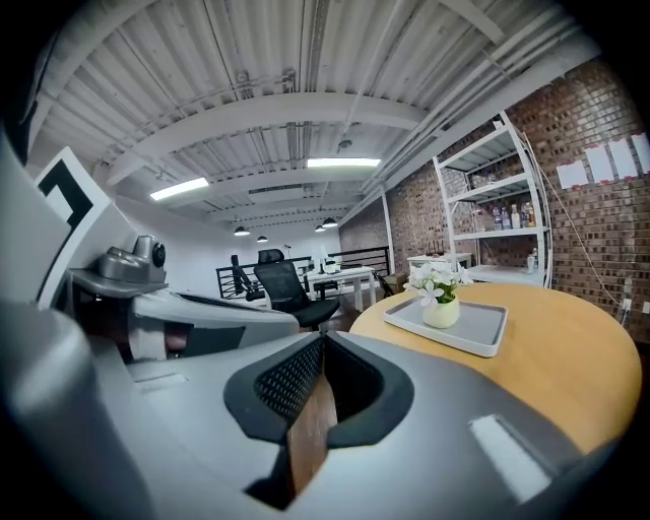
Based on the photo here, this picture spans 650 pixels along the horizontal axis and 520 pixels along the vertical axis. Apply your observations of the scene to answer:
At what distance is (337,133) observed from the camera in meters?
2.180

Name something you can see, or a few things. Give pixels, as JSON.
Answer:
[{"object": "flower", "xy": [440, 284]}]

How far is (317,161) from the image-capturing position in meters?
2.110

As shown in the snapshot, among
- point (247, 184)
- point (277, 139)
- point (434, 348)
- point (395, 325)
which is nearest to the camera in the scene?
point (434, 348)

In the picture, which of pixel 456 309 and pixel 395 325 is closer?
pixel 456 309

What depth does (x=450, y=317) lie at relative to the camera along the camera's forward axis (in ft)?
1.179

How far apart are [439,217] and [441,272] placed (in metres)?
2.572

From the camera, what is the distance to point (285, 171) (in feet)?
10.234

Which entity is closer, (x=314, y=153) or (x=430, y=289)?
(x=430, y=289)

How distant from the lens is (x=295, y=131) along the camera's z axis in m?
2.023

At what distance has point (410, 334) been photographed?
16.41 inches

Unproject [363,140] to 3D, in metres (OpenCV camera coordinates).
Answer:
(0.714, -2.199, 2.422)

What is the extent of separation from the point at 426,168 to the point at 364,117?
153.3cm

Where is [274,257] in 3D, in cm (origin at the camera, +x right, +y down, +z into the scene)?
(-61.8, -0.6, 183.5)

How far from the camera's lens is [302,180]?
324.8 centimetres

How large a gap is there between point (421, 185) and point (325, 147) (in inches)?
77.40

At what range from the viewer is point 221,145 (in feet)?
6.261

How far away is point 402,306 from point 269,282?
1.336 meters
